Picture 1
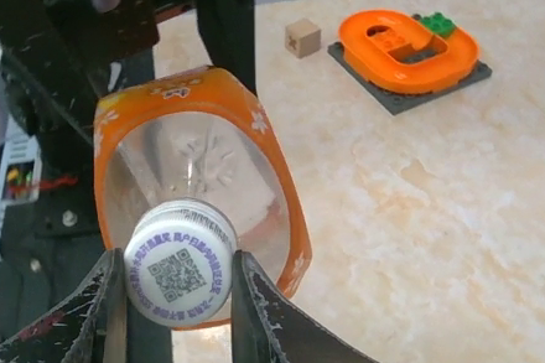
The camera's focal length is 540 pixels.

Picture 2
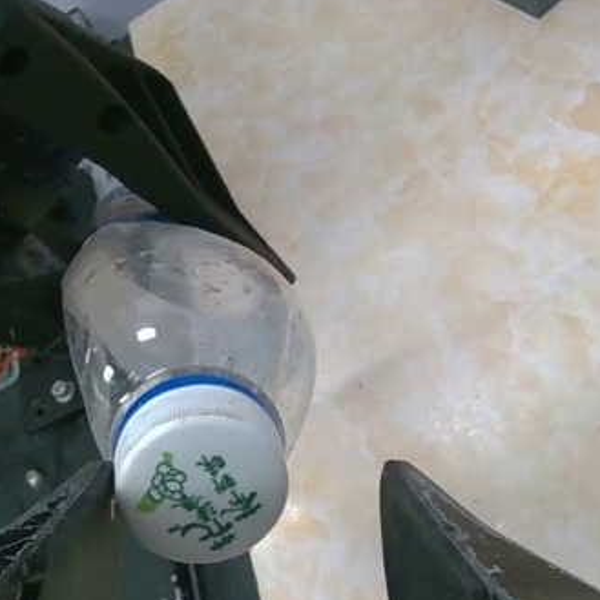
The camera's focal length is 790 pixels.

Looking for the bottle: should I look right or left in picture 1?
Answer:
left
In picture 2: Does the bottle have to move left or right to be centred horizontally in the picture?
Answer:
right
